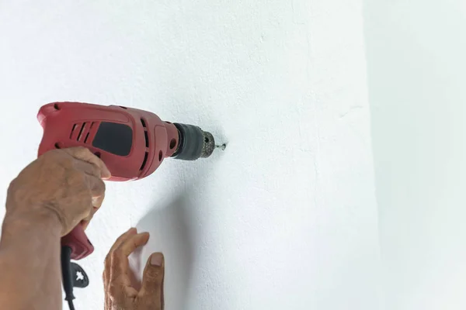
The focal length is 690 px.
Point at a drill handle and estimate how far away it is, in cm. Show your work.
Position in the image: (78, 243)
Opposite edges: (71, 230), (85, 256)
Apparent size = sqrt((85 - 71)^2 + (256 - 230)^2) = 30 px
Physical size: about 3.8 cm
Distance = focal length * physical size / apparent size = 690 * 3.8 / 30 = 87.4 cm
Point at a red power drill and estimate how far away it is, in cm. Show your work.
Position in the image: (118, 144)
Opposite edges: (39, 149), (213, 139)
Apparent size = sqrt((213 - 39)^2 + (149 - 139)^2) = 174 px
Physical size: about 23.7 cm
Distance = focal length * physical size / apparent size = 690 * 23.7 / 174 = 94.0 cm
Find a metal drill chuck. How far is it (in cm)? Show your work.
Position in the image: (193, 142)
Opposite edges: (179, 139), (213, 149)
Apparent size = sqrt((213 - 179)^2 + (149 - 139)^2) = 35 px
Physical size: about 5.2 cm
Distance = focal length * physical size / apparent size = 690 * 5.2 / 35 = 102.5 cm
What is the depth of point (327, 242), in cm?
85.5
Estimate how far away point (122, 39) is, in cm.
121.0
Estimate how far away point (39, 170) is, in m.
0.865
